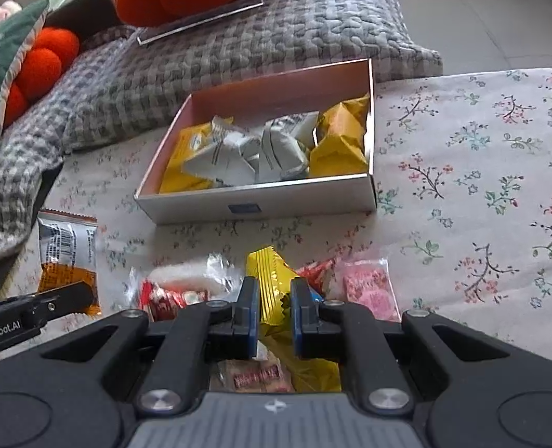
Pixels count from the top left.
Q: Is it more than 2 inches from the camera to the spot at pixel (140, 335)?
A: yes
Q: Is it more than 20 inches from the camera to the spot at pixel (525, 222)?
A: no
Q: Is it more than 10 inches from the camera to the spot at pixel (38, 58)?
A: yes
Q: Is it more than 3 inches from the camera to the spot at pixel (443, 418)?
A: no
